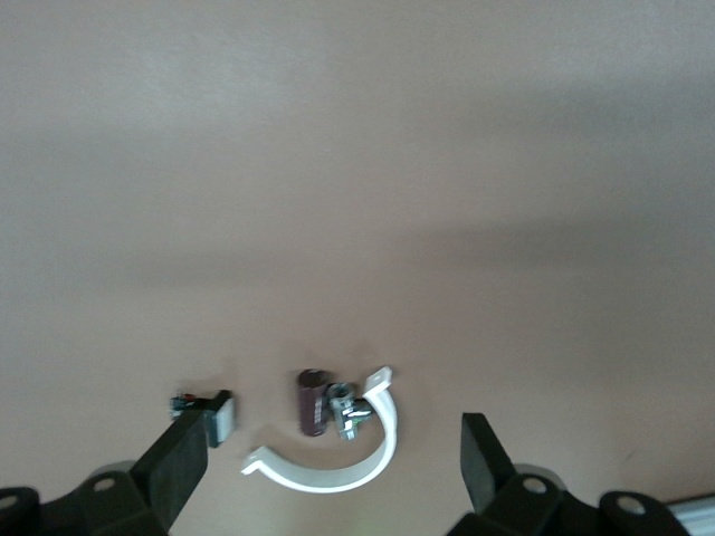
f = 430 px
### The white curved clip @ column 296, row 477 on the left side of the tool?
yes

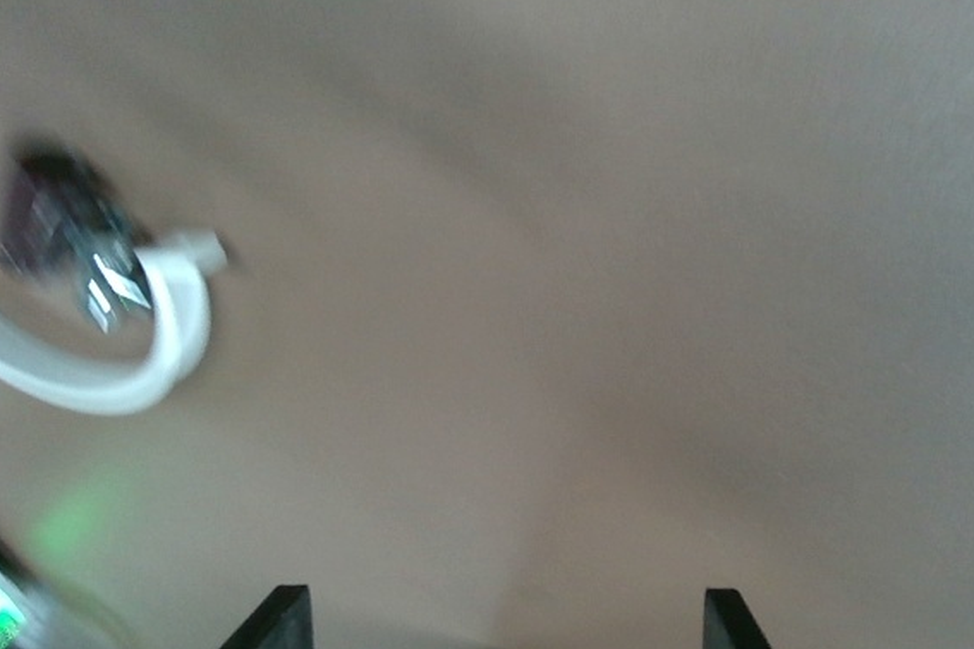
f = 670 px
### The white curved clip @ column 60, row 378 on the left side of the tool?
yes

